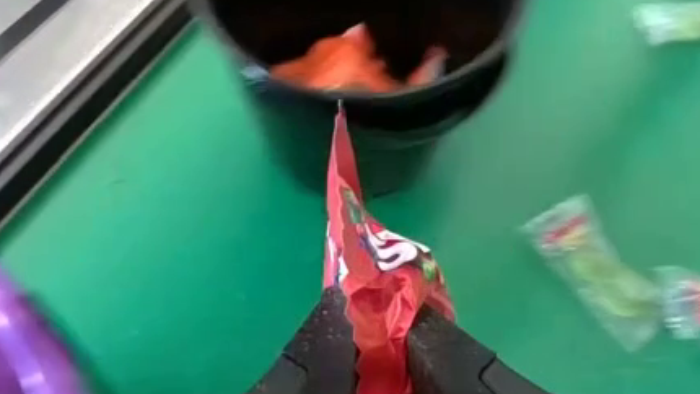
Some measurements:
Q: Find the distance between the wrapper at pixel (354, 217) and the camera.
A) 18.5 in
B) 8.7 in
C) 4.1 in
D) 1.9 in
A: C) 4.1 in
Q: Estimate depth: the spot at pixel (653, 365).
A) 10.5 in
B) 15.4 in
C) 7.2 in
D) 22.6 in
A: A) 10.5 in
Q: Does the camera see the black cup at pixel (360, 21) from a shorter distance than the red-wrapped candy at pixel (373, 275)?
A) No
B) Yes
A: A) No
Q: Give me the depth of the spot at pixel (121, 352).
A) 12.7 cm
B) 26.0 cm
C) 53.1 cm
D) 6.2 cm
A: B) 26.0 cm
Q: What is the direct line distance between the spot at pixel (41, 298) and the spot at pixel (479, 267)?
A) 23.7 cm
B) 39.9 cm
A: A) 23.7 cm
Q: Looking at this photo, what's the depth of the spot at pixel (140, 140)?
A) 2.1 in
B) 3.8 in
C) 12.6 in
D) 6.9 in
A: C) 12.6 in
